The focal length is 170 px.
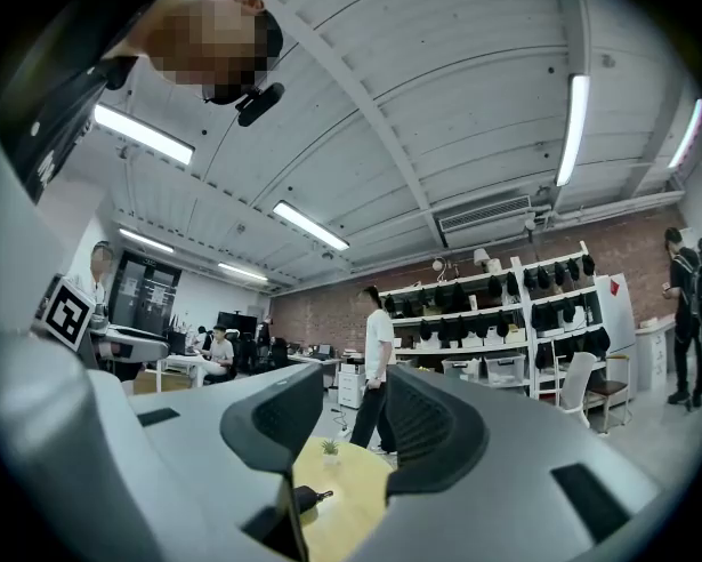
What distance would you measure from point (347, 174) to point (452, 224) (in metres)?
1.539

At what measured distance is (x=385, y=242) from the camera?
3.142 meters

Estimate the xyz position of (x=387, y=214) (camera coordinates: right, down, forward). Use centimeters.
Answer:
(53.6, -98.4, 241.6)

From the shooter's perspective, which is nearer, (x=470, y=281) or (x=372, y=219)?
(x=470, y=281)

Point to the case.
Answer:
(304, 498)

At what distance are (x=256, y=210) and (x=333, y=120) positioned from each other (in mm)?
1717

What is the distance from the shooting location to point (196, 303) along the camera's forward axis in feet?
13.161

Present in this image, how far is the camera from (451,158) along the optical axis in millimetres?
1460

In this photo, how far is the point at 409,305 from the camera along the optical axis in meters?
2.336

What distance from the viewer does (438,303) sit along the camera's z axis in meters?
2.077

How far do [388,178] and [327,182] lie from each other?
2.411 feet

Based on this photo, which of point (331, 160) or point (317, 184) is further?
point (317, 184)

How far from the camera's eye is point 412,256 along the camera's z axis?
3.069 meters

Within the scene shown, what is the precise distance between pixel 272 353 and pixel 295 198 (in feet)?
9.160

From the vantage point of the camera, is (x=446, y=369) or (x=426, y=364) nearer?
(x=446, y=369)

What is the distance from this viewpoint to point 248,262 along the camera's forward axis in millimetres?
3998

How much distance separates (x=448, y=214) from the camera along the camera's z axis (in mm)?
2148

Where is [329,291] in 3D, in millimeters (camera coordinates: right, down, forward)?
(-542, 271, 4277)
